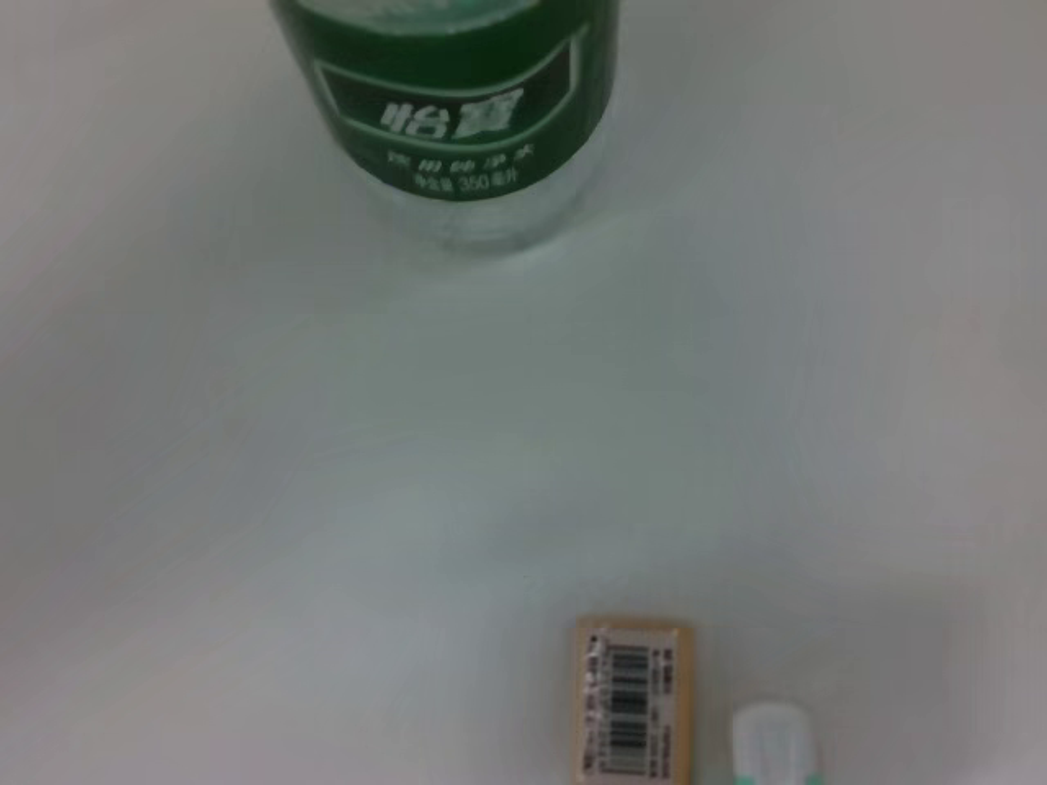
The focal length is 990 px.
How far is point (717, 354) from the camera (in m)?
0.210
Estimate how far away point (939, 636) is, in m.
0.195
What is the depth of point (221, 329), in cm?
21.5
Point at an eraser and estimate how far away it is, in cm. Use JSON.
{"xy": [635, 694], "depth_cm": 18.2}
